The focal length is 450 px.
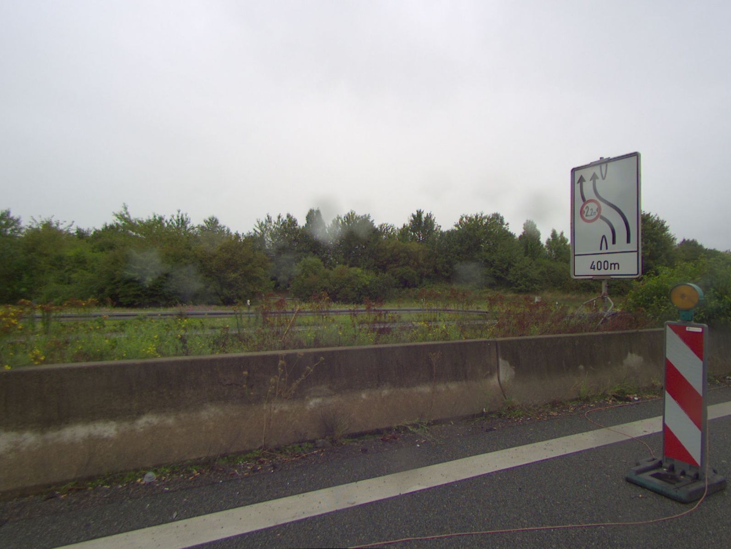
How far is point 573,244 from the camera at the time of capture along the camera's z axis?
8.67 meters

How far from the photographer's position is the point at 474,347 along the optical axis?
523 centimetres

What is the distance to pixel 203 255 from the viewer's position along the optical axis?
1355 inches

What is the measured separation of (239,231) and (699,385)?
113 ft

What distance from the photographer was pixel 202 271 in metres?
33.2

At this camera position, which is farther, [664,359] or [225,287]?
[225,287]

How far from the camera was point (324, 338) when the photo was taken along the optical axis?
502cm

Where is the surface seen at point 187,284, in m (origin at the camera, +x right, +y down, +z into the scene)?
(-13.34, 0.72, 32.89)

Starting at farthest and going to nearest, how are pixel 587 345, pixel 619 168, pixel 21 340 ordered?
pixel 619 168 → pixel 587 345 → pixel 21 340

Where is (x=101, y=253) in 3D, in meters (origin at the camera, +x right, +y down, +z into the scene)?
(-18.71, -1.45, 30.91)

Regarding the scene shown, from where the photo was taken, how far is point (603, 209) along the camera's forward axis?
821 centimetres

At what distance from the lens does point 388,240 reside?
212 feet

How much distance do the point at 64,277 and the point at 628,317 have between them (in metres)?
39.1

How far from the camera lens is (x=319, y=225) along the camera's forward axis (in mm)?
67092

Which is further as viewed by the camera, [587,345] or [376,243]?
[376,243]

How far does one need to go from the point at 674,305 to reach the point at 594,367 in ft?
8.22

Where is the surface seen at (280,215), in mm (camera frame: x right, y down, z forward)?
(-13083, -8734, 68660)

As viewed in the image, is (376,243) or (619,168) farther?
(376,243)

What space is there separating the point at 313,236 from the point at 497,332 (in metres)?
59.8

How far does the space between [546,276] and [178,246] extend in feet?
159

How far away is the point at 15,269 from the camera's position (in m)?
34.7

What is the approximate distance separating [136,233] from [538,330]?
36984 mm

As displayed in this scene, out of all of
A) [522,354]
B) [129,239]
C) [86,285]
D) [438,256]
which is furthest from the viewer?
[438,256]
